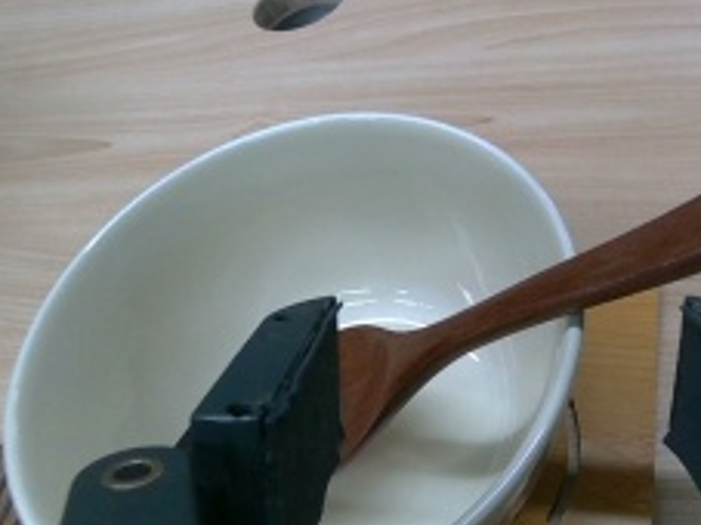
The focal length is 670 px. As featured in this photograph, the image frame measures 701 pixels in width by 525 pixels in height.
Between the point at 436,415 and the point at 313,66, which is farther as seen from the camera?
the point at 313,66

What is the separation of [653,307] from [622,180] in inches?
2.18

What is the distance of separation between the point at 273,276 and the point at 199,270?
0.068 ft

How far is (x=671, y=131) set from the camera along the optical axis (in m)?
0.230

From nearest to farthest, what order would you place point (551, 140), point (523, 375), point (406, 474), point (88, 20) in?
point (523, 375) → point (406, 474) → point (551, 140) → point (88, 20)

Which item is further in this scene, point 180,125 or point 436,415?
point 180,125

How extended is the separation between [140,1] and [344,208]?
28.4 cm

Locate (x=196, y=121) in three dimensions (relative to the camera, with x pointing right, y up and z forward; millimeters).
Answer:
(-68, 63, 320)

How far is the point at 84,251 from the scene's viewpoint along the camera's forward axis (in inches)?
6.74

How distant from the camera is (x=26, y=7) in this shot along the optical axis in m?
0.447

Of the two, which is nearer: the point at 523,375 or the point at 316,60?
the point at 523,375

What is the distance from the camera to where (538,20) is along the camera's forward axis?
0.293 metres

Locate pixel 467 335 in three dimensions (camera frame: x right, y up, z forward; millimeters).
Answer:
(22, -13, 122)

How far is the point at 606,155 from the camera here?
0.762 feet

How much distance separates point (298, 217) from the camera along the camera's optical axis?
0.191 meters

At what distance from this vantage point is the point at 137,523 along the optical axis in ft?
0.206

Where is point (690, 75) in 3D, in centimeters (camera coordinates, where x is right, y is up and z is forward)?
(13.0, 7.2, 24.4)

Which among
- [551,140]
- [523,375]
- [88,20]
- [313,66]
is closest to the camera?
[523,375]

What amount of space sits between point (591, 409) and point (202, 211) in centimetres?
11.7

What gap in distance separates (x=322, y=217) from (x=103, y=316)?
2.39 inches

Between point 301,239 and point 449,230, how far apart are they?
0.044 m

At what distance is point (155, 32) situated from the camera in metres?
0.382

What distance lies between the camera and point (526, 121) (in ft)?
0.838
